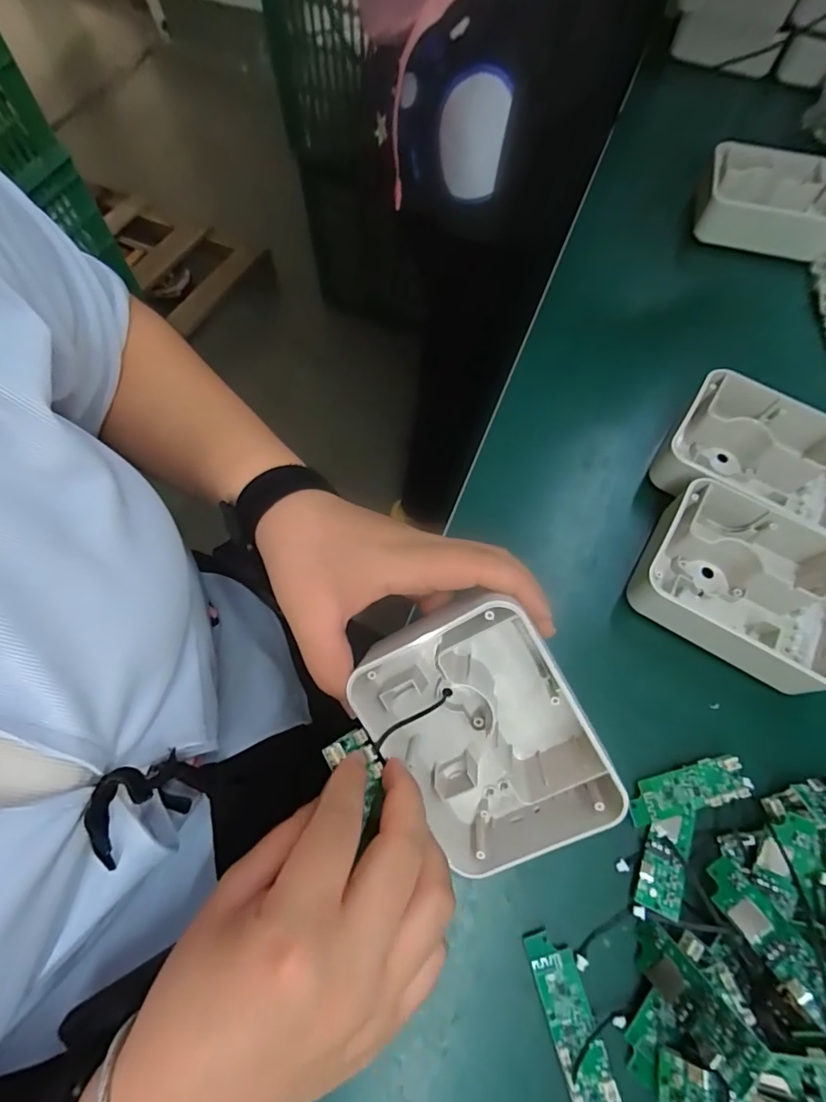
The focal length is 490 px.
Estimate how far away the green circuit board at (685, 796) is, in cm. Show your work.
Opposite edges: (631, 817), (749, 779)
True size ≈ 7.2 cm
Apparent size = √((749 − 631)² + (817 − 779)²) = 124 px
Distance from the camera = focal length × true size / apparent size = 490 × 7.2 / 124 = 28.5 cm
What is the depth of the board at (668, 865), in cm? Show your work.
Opposite edges: (682, 809), (662, 917)
True size ≈ 6.2 cm
Apparent size = √((682 − 662)² + (917 − 809)²) = 110 px
Distance from the camera = focal length × true size / apparent size = 490 × 6.2 / 110 = 27.6 cm
